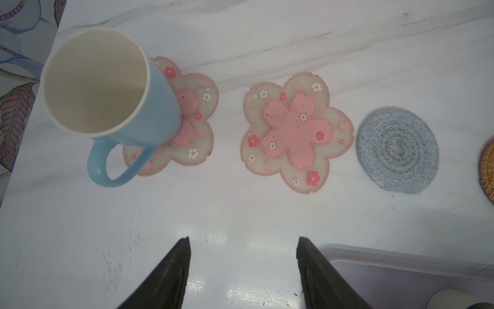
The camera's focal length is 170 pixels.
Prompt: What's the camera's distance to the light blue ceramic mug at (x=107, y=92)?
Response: It's roughly 178 mm from the lens.

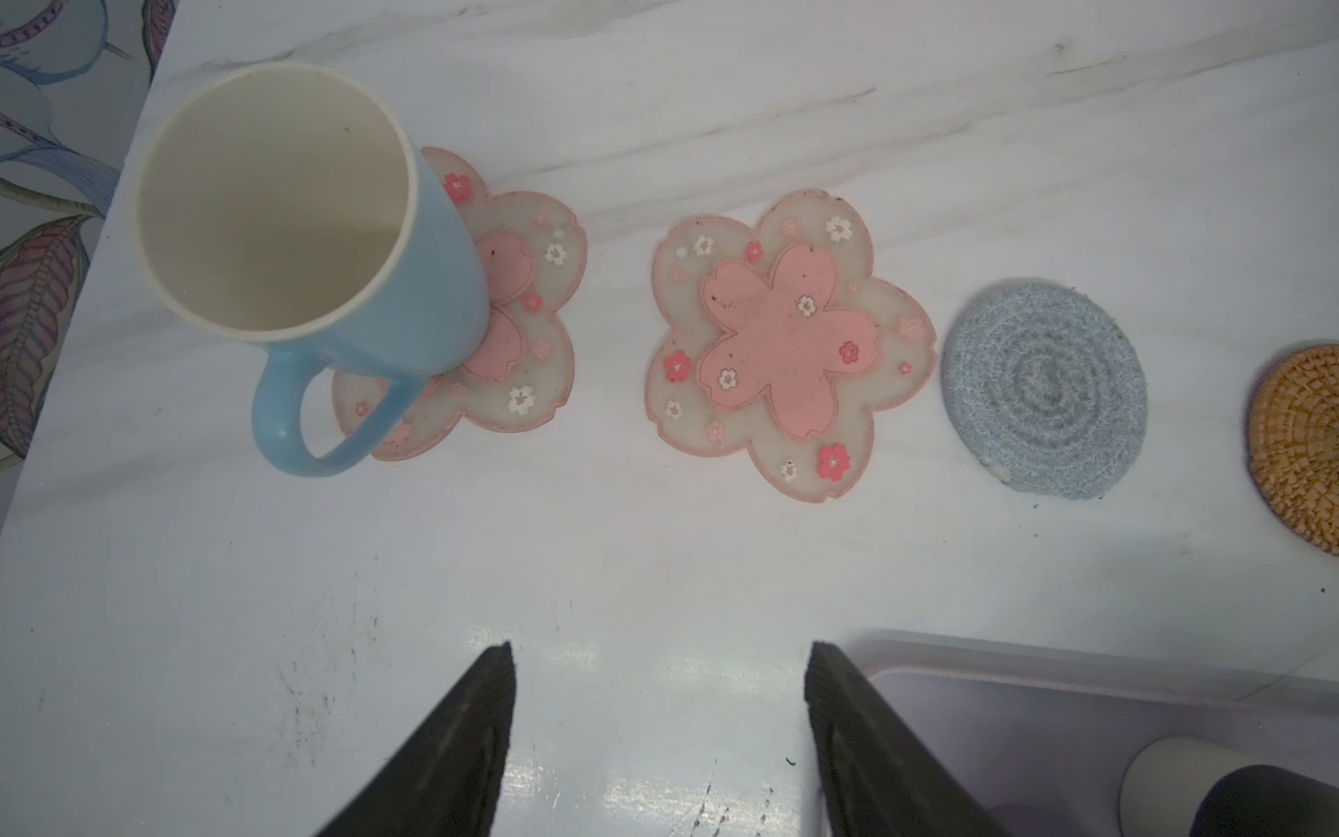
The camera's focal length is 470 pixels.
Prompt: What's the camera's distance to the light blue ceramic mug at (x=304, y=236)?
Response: It's roughly 188 mm from the lens.

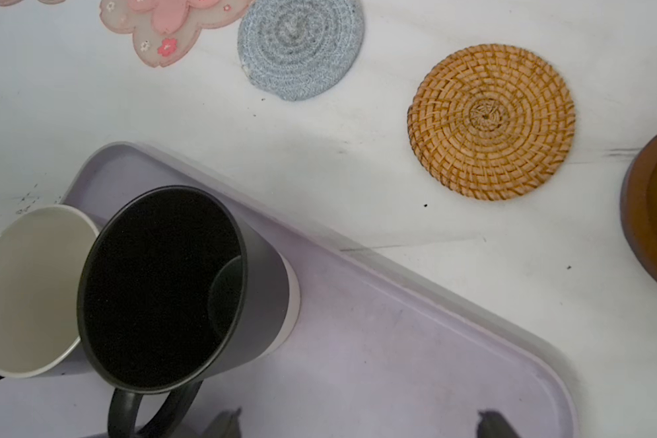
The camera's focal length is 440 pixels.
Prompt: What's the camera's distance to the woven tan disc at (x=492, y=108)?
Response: It's roughly 302 mm from the lens.

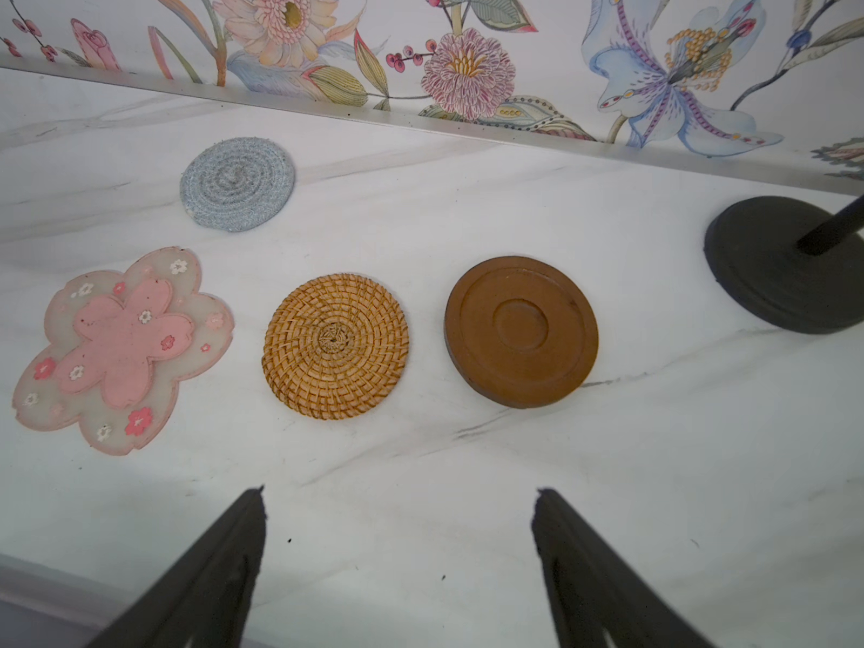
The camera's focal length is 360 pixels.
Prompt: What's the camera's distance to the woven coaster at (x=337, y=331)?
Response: It's roughly 274 mm from the lens.

